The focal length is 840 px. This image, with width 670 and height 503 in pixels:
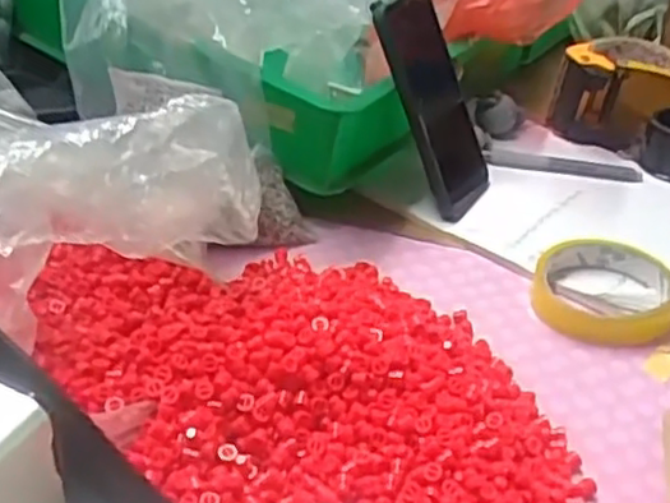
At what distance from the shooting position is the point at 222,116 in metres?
0.494

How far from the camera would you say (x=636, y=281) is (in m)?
0.590

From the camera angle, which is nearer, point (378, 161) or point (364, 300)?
point (364, 300)

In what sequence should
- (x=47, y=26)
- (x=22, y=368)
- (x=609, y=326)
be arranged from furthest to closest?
(x=47, y=26) > (x=609, y=326) > (x=22, y=368)

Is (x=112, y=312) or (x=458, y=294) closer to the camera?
(x=112, y=312)

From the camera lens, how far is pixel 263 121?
64.8 centimetres

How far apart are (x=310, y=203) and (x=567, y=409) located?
252 mm

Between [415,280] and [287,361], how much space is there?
169 mm

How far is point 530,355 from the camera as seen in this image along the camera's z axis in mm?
530

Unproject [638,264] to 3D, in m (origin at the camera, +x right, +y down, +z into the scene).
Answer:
(0.214, 0.009, 0.592)

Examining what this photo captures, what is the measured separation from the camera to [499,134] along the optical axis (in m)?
0.777

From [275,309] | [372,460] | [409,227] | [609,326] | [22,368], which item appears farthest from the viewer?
[409,227]

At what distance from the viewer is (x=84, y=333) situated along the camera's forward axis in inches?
19.80

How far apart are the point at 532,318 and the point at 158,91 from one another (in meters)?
0.297

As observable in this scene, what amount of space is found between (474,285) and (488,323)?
0.143ft

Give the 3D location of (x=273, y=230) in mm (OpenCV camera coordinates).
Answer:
(-45, -15, 614)

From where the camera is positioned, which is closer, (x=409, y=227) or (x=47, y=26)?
(x=409, y=227)

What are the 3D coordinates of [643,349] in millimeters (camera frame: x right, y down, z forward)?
(199, 63, 540)

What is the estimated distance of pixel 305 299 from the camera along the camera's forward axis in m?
0.510

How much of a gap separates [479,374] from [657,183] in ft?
1.084

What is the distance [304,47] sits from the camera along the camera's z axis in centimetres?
71.2

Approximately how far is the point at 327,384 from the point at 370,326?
1.93 inches

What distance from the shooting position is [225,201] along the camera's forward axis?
0.483 m
